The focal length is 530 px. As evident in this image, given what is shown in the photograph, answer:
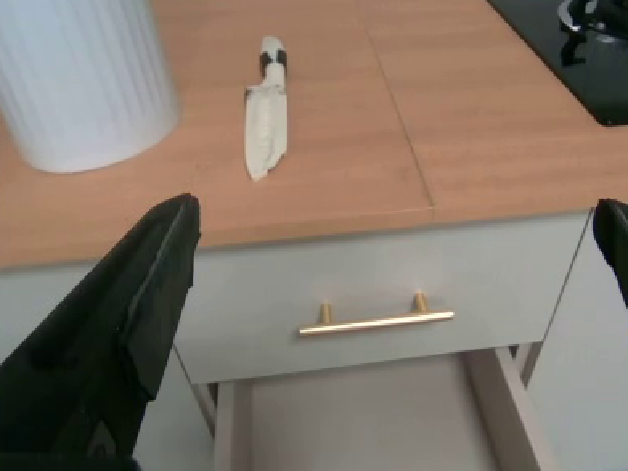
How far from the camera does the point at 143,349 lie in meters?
0.095

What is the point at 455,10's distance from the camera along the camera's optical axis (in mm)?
613

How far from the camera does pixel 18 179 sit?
1.349 feet

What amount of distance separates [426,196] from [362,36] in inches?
11.10

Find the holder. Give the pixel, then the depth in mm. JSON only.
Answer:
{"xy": [52, 50], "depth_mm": 355}

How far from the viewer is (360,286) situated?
41.7 cm

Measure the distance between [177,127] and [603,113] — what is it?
1.162 feet

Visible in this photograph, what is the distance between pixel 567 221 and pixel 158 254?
1.159ft

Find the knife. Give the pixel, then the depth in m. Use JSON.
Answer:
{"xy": [267, 106], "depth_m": 0.446}

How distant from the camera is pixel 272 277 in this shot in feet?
1.318

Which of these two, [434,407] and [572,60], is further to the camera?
[434,407]

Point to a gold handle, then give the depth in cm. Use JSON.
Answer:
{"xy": [373, 319], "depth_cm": 44.3}

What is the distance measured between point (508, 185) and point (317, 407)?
36.5 centimetres

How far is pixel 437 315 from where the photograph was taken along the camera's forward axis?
0.421 meters

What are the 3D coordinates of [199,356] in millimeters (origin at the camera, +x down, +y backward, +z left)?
(104, -469, 99)

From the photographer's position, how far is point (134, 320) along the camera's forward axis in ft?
0.303

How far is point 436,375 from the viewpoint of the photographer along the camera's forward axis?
0.623 m

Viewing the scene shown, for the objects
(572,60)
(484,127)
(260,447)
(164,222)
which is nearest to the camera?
(164,222)

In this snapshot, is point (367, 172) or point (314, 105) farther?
point (314, 105)

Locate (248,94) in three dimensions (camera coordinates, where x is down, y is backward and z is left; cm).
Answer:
(-12.4, -47.0, 5.9)
